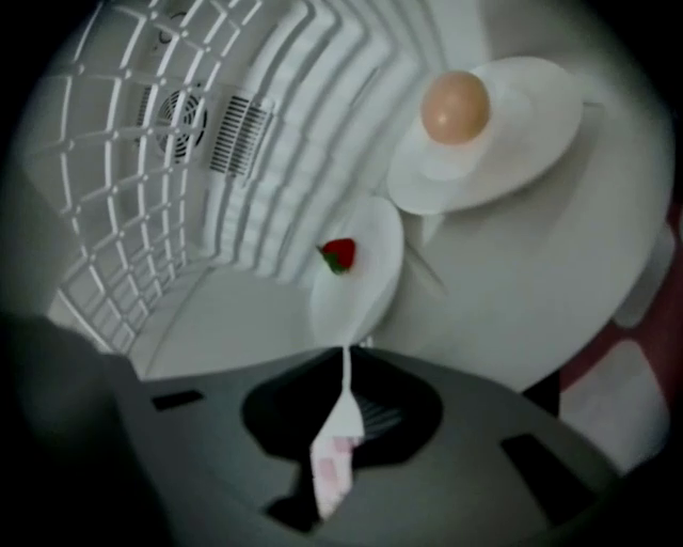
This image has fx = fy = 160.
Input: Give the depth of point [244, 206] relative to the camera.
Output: Roughly 17.3 centimetres from the viewpoint.
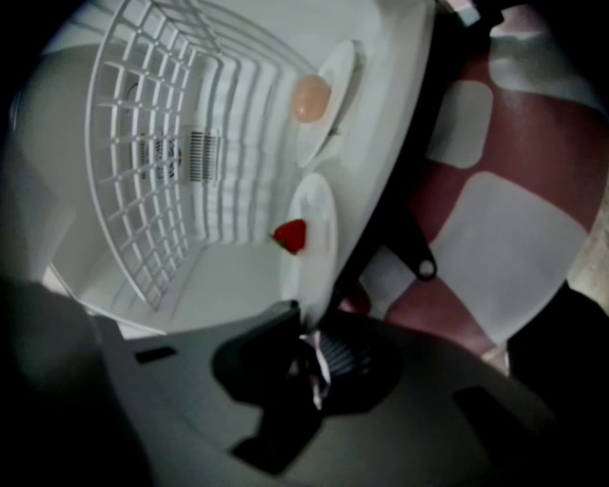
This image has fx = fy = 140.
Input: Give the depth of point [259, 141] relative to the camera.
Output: Roughly 20.4 centimetres from the viewpoint.
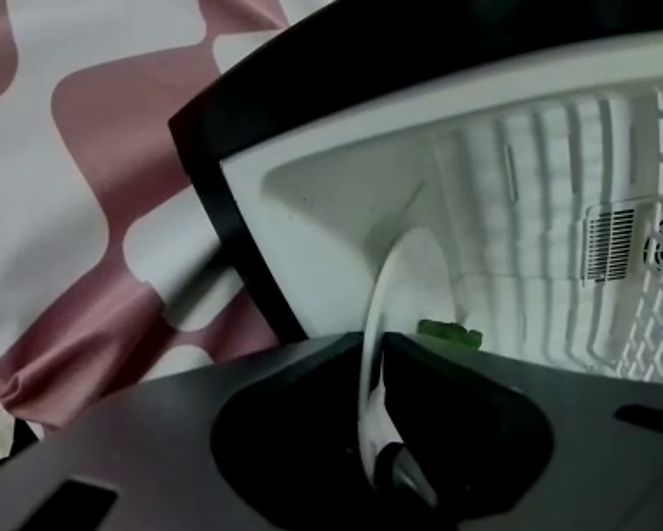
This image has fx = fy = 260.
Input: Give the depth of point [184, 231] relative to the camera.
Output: Roughly 10.5 centimetres from the viewpoint.
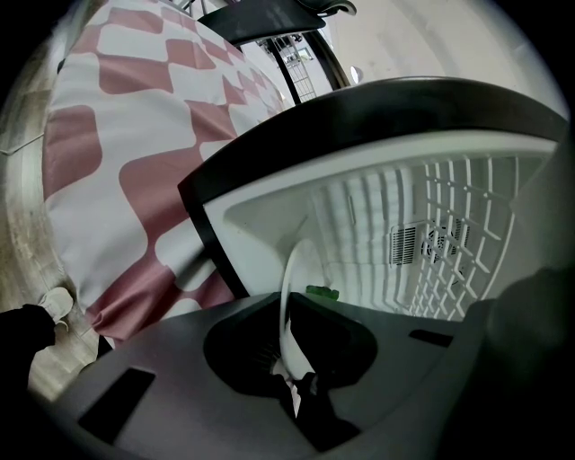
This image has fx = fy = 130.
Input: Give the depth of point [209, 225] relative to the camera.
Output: Roughly 8.0 centimetres from the viewpoint.
